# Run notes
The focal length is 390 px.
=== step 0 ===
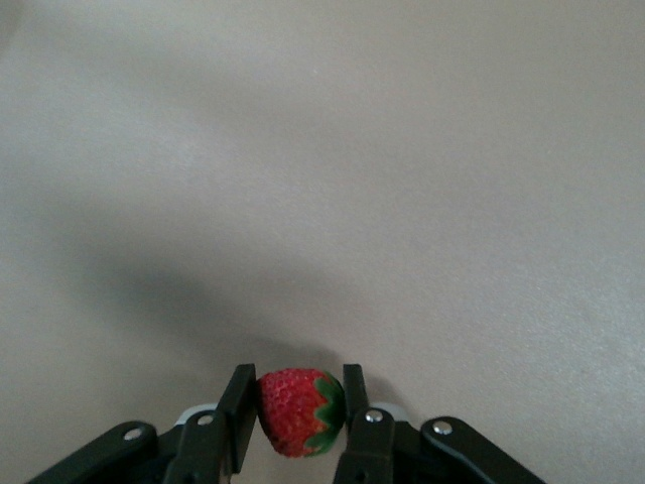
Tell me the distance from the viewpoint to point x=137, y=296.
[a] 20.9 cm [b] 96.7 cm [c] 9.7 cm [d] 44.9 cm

a

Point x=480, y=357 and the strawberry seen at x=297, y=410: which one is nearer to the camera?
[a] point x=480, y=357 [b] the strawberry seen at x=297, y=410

b

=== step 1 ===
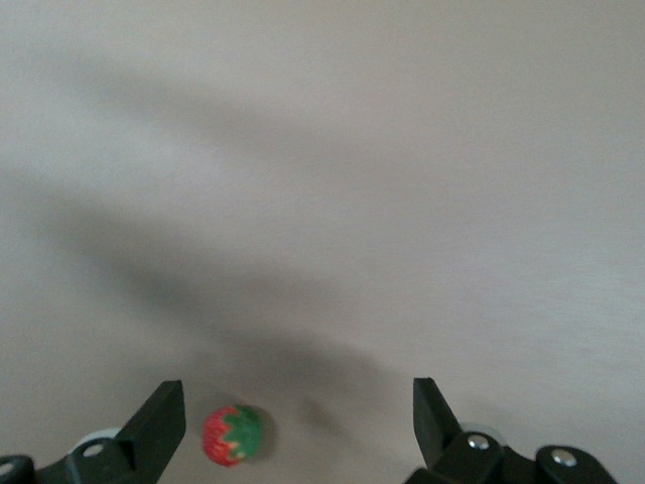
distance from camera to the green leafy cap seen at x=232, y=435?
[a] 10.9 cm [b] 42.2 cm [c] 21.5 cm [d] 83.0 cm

c

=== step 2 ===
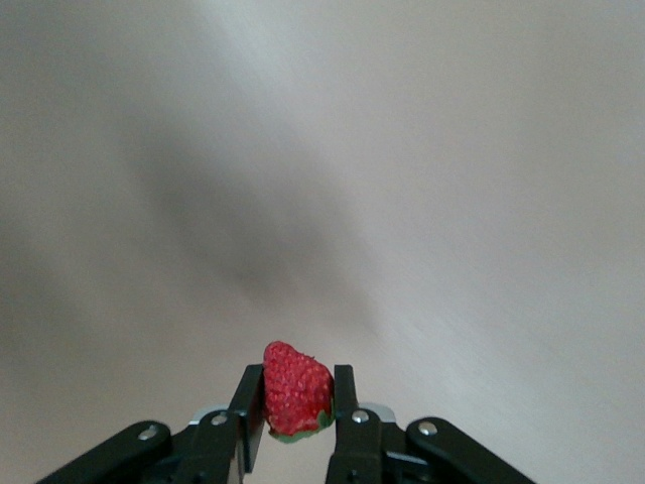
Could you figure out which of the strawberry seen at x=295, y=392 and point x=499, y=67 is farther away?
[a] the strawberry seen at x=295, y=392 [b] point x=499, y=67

b

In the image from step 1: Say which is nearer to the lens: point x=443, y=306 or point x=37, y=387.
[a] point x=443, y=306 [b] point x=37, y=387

a

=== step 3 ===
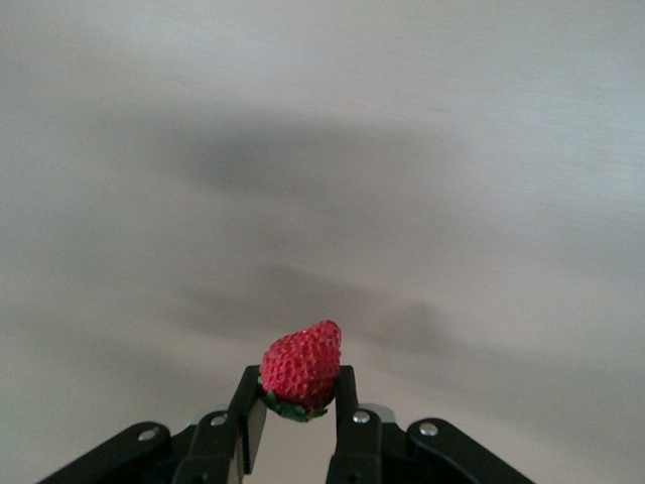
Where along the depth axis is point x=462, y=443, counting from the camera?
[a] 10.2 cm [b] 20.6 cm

a

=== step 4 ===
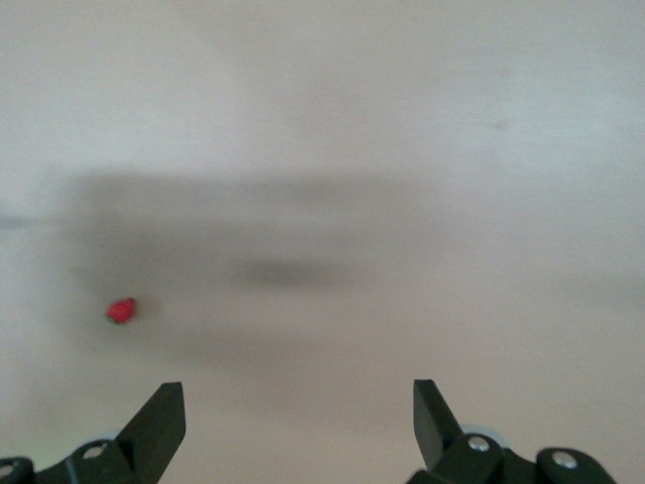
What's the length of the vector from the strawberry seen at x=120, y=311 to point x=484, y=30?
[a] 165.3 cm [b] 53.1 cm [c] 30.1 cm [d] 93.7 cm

b

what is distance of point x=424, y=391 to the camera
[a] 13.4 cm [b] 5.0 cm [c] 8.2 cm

a

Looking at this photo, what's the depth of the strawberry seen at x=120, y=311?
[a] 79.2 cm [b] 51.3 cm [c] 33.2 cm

b

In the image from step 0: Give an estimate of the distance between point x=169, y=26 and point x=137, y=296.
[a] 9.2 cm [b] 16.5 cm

b

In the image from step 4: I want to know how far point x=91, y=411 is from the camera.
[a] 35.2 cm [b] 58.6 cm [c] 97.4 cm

b

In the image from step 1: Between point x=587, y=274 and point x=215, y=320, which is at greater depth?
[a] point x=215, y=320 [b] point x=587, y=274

a

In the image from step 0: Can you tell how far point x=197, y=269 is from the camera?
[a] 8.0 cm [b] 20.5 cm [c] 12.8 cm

b

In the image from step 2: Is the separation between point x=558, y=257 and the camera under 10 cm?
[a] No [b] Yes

a

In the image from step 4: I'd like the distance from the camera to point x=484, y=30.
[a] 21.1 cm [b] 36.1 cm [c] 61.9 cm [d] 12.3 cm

b

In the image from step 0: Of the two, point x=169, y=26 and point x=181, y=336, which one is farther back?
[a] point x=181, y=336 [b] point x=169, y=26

b

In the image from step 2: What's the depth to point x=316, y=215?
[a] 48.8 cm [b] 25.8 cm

b

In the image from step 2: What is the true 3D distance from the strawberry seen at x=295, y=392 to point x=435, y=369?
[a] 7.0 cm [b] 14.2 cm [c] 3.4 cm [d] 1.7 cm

b

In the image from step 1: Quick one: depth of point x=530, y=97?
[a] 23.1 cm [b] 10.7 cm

a

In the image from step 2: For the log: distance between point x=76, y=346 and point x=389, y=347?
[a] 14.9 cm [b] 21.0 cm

b

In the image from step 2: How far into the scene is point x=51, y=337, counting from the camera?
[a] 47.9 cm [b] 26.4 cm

b

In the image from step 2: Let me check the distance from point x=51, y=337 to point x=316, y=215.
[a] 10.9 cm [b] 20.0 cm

b

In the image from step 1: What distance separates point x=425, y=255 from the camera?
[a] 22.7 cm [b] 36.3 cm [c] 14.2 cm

a

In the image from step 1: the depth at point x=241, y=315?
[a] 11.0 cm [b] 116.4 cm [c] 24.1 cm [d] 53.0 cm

c

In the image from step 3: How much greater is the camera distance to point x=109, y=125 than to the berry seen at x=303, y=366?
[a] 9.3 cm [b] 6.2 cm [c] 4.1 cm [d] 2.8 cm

a

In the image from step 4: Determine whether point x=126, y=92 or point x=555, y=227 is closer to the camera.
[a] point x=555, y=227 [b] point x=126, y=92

a

